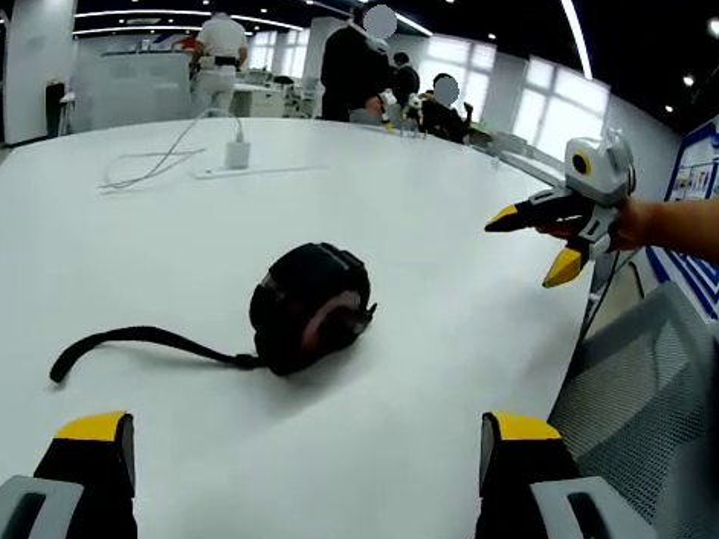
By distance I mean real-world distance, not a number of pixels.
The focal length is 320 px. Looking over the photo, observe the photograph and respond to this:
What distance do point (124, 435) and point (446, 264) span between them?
41.4cm

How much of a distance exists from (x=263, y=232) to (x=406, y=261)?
0.185 metres

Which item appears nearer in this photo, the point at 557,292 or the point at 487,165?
the point at 557,292

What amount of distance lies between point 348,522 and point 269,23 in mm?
7198

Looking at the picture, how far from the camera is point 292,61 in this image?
5375mm

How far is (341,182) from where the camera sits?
2.017ft

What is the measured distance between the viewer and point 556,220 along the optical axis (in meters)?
0.315

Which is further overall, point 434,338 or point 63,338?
point 434,338

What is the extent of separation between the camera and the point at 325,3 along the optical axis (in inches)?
157.39

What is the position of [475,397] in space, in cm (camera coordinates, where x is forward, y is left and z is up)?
(24.8, -10.1, -10.8)

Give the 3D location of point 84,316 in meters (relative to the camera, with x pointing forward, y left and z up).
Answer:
(0.198, 0.231, -0.042)

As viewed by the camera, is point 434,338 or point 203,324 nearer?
point 203,324

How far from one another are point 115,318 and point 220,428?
13.7cm

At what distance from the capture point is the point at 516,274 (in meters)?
0.468

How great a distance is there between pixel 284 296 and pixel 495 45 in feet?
20.477

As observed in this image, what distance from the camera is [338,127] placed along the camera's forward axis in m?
1.238

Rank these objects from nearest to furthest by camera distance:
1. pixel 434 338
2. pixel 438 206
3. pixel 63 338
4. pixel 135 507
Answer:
pixel 135 507
pixel 63 338
pixel 434 338
pixel 438 206

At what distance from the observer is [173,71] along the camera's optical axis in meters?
0.859

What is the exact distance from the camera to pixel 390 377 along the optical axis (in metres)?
0.247

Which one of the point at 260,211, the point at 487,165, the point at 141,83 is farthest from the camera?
the point at 487,165

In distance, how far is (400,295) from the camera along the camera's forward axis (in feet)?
1.135

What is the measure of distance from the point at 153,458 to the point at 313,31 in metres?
6.875

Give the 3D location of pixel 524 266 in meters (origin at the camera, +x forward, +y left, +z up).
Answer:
(0.504, -0.285, 0.005)
